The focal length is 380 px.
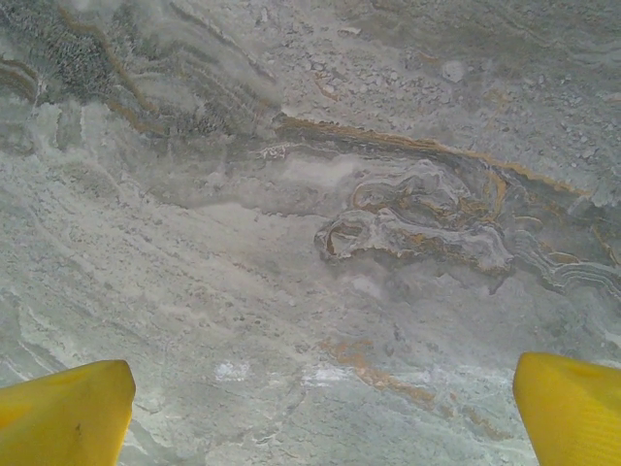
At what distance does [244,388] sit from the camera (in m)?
0.208

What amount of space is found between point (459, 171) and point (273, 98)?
100mm

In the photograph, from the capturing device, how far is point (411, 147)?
0.191m

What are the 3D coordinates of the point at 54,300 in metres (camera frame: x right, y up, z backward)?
(-0.135, -0.035, -0.196)

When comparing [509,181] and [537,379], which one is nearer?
[537,379]

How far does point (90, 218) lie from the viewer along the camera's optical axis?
0.190m

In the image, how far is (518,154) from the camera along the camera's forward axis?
19.3cm

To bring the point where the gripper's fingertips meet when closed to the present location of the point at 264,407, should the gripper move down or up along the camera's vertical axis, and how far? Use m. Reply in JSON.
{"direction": "down", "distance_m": 0.061}

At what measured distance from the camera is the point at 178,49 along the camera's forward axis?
7.04 inches

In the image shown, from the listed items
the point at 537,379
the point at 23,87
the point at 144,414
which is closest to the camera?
the point at 537,379

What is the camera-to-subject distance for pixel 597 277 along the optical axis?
206mm

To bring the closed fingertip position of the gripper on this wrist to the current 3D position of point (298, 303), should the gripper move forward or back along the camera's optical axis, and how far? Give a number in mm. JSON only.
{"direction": "forward", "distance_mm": 108}

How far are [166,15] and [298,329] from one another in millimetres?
167

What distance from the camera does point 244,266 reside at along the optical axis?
0.646 ft

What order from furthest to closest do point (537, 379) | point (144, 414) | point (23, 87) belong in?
1. point (144, 414)
2. point (23, 87)
3. point (537, 379)

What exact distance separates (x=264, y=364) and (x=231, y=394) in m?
0.025

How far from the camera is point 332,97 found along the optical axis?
0.185 meters

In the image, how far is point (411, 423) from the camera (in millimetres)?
215

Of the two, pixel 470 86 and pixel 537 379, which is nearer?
pixel 537 379

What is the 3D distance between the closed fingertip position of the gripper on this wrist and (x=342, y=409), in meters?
0.135

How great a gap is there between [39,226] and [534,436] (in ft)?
0.725

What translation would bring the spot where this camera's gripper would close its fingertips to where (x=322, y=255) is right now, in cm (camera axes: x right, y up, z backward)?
(0.3, 2.4, -10.5)

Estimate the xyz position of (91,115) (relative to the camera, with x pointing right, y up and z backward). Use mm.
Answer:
(-108, 57, -182)

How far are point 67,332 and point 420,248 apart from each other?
0.191 metres

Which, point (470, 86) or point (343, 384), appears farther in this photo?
point (343, 384)

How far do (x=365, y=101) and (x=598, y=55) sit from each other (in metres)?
0.118

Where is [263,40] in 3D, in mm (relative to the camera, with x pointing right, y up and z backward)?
(-25, 92, -180)
